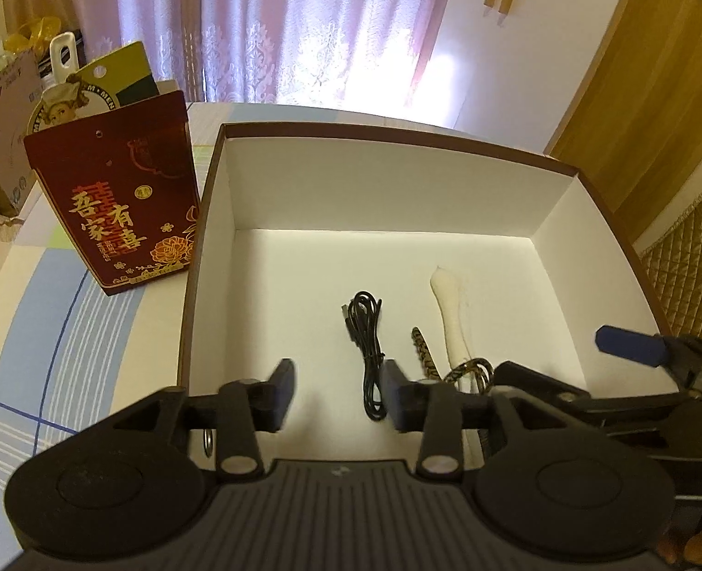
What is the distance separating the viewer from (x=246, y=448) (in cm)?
6.6

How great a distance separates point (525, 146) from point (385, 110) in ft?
2.860

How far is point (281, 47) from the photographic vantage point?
1.031 meters

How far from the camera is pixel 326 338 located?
263 millimetres

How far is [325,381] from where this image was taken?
0.802 feet

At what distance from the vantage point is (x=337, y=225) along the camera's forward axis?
314 mm

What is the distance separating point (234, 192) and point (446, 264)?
0.204m

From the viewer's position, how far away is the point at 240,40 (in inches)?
37.77

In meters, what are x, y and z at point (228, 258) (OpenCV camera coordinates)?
(-0.098, -0.021, 0.262)

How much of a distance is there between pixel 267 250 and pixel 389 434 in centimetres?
18.5

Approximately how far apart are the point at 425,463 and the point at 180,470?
0.159 ft

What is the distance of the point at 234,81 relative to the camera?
1.103m

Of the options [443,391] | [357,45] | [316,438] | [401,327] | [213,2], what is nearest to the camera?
[443,391]

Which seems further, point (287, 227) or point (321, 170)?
point (287, 227)

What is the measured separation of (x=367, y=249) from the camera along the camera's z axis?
12.45 inches

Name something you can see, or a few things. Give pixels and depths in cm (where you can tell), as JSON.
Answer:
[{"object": "large open box", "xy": [394, 141], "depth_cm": 24.3}, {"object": "dark red gift bag", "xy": [118, 205], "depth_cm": 17.6}, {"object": "coiled black cable", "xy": [367, 349]}, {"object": "wooden panel", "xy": [647, 90]}]

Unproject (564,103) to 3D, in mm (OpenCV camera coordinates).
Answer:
(373, -313, 449)

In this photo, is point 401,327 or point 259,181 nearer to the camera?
point 259,181
